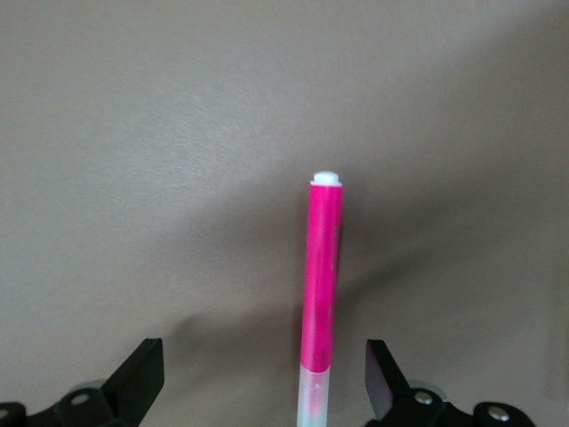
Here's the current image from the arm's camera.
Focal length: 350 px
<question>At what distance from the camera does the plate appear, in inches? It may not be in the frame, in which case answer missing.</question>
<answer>missing</answer>
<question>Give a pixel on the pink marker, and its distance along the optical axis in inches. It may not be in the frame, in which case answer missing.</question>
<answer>[320, 277], 6.1 inches</answer>
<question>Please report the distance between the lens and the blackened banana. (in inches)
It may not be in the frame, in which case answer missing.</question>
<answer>missing</answer>
